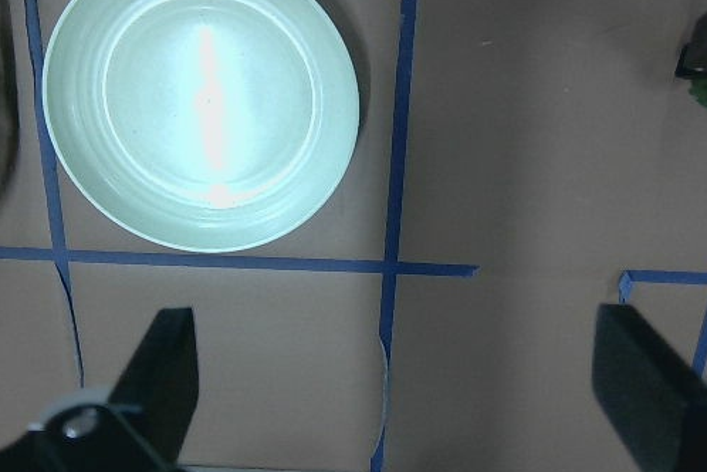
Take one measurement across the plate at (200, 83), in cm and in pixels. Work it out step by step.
True size ~ 19.6 cm
Opposite edges: (43, 98), (357, 98)
Size in the image = 357 - 43 = 314 px
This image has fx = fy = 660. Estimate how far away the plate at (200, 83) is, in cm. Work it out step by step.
Distance = focal length * true size / size in the image = 660 * 19.6 / 314 = 41.2 cm
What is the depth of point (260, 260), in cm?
47.8
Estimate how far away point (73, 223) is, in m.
0.470
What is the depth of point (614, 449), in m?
0.531
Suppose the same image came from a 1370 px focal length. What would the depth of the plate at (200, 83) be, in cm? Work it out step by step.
Distance = focal length * true size / size in the image = 1370 * 19.6 / 314 = 85.5 cm
